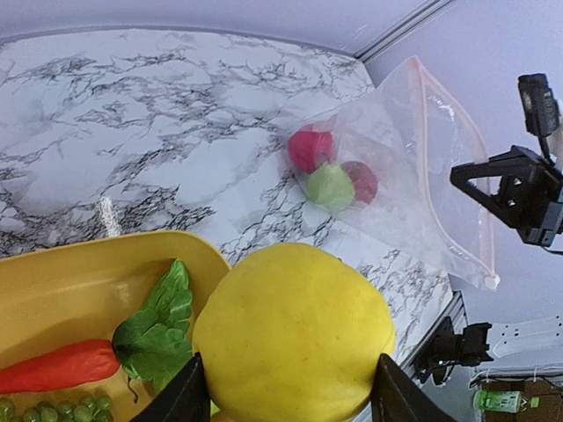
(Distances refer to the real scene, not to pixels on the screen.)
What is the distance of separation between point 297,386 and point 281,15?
62.9cm

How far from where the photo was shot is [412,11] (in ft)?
1.931

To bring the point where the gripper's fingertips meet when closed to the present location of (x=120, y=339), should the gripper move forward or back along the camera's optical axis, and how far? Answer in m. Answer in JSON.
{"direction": "forward", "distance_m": 0.136}

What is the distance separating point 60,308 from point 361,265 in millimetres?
455

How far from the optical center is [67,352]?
20.2cm

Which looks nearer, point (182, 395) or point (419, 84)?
point (182, 395)

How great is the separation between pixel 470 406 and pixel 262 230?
841mm

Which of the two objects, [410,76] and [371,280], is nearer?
[410,76]

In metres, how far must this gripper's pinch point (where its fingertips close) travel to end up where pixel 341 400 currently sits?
0.023

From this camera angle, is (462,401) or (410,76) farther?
(462,401)

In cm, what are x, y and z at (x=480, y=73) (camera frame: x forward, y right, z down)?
(54.9, 46.3, -34.3)

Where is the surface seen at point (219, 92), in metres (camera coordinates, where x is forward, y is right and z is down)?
(0.428, -0.105, -0.193)

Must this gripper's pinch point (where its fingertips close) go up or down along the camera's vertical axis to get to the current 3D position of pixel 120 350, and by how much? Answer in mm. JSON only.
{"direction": "down", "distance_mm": 71}

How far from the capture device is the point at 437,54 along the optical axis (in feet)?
2.006

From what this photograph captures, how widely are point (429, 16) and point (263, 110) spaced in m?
0.539

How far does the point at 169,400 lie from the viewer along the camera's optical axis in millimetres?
64

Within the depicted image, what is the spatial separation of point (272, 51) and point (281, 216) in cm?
34.2

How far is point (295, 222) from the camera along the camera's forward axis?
44.6cm

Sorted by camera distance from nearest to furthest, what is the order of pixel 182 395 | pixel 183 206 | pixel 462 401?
pixel 182 395 → pixel 183 206 → pixel 462 401

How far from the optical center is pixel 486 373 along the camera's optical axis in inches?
26.73

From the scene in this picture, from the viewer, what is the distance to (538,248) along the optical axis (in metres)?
0.541

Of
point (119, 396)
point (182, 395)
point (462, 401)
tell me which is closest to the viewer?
point (182, 395)

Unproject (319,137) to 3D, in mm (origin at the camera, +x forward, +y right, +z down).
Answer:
(417, 47, -114)

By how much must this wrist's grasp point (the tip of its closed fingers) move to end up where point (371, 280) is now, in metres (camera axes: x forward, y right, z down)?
(0.421, 0.152, 0.063)

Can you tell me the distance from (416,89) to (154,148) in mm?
306

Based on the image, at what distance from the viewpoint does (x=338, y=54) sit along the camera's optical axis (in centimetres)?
67.5

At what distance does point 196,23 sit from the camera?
444 millimetres
